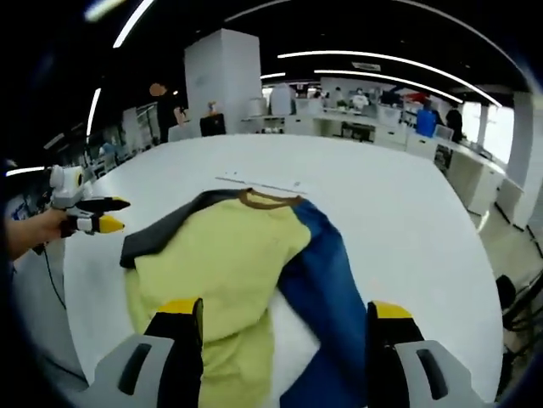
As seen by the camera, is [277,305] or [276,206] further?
[276,206]

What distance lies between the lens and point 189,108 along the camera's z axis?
273.8 centimetres

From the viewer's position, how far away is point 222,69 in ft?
6.952

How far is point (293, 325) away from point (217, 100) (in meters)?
3.285

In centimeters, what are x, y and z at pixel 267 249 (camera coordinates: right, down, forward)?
(-1.7, 4.4, 24.4)

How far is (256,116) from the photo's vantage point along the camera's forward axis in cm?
238.8

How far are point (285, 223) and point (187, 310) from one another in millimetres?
217

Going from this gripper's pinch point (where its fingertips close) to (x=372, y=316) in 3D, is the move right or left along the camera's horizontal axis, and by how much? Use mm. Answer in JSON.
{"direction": "right", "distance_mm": 40}

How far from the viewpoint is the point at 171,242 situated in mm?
271

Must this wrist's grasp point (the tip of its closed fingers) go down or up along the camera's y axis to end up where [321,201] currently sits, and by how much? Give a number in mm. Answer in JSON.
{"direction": "up", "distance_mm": 88}

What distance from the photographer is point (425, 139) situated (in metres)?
1.411

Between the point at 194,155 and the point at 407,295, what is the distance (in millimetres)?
920

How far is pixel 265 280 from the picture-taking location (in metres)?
0.202

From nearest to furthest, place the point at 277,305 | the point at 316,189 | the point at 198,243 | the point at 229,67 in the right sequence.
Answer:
the point at 277,305 → the point at 198,243 → the point at 316,189 → the point at 229,67

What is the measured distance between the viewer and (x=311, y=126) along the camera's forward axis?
2041 mm

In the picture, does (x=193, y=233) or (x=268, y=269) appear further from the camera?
(x=193, y=233)

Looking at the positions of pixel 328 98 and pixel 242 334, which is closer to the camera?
pixel 242 334

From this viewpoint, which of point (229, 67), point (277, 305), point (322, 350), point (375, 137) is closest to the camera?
point (322, 350)

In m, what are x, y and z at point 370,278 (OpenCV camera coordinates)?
(0.114, 0.077, 0.200)

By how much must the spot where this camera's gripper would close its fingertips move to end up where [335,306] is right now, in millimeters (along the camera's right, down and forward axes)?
(46, 37, 39)

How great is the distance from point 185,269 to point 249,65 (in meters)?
3.813

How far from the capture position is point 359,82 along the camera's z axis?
384.6 centimetres

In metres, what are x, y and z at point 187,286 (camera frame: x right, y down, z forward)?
(-0.122, 0.091, 0.202)

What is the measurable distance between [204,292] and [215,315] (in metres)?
0.037

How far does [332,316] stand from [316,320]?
1.6 centimetres

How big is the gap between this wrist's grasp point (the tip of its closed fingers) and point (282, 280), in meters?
0.082

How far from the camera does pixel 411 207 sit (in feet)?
1.051
